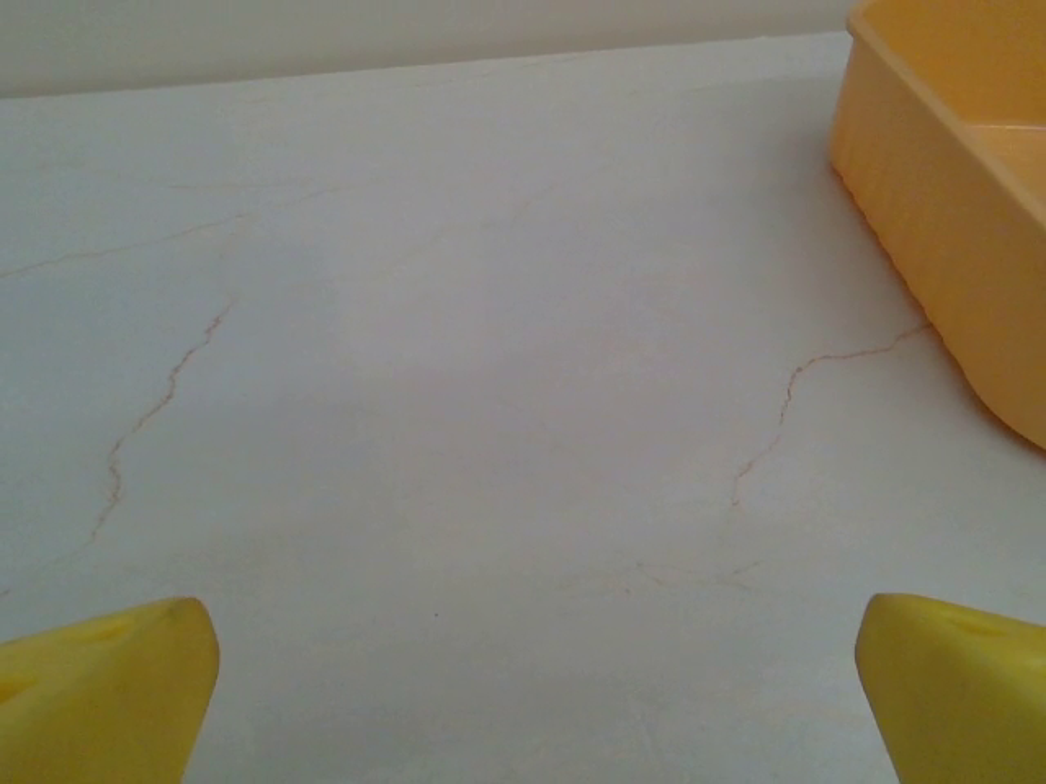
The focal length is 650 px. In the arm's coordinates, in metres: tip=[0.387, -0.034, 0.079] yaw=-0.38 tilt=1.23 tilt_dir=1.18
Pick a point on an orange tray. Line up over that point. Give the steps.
Orange tray: pixel (938, 134)
Going straight down, the gripper lands at: (531, 758)
Gap right in the picture ≈ 0.134 m
Gap up in the picture ≈ 0.164 m
Picture right, in the arm's axes = (cos(yaw), sin(yaw)) = (cos(-0.38), sin(-0.38)) = (0.929, -0.371)
Picture up, in the arm's axes = (-sin(yaw), cos(yaw)) = (0.371, 0.929)
Move = gap right × picture right + gap up × picture up = 0.134 × (0.929, -0.371) + 0.164 × (0.371, 0.929) = (0.185, 0.103) m
Target = tip + move = (0.387, -0.034) + (0.185, 0.103) = (0.572, 0.069) m
Length of the move = √(0.185² + 0.103²) = 0.212 m
Already lined up (within 0.02 m)? 0.212 ≥ 0.02, so no
